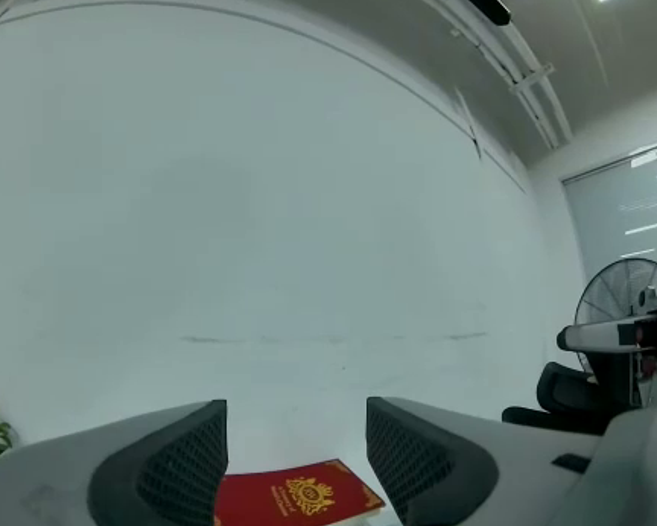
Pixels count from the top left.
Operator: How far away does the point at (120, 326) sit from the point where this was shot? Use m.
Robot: 0.279
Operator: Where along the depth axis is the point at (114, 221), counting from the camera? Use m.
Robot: 0.307
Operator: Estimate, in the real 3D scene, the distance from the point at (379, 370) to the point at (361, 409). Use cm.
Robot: 10.3
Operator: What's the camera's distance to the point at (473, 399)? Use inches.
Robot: 27.5
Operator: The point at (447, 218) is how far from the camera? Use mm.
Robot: 813
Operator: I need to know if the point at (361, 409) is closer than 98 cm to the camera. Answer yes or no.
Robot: Yes
